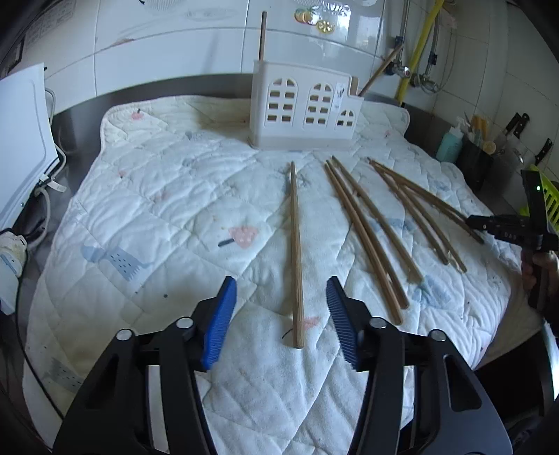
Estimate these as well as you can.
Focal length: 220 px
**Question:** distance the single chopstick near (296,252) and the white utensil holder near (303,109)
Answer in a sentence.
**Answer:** From the single chopstick near (296,252) to the white utensil holder near (303,109) it is 9.2 in.

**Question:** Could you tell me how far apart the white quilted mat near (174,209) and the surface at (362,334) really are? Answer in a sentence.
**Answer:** The actual distance between the white quilted mat near (174,209) and the surface at (362,334) is close to 7.9 in.

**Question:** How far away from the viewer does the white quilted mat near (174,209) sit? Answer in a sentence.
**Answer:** From the lens, the white quilted mat near (174,209) is about 7.9 in away.

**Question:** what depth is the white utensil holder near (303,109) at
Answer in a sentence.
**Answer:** The range from the camera to the white utensil holder near (303,109) is 11.7 in.

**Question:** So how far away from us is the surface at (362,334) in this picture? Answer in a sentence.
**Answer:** Along the camera's viewing axis, the surface at (362,334) is 2.7 in out.

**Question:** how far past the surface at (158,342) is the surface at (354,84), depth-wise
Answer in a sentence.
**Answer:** The surface at (354,84) is more remote from the camera than the surface at (158,342) by 10.3 in.

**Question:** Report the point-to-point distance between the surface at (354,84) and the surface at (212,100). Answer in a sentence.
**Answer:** Taking depth into account, the surface at (354,84) and the surface at (212,100) are 10.7 in apart.

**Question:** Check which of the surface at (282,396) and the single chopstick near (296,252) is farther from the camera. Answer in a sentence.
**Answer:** Between the surface at (282,396) and the single chopstick near (296,252), the object deeper in the scene is the single chopstick near (296,252).

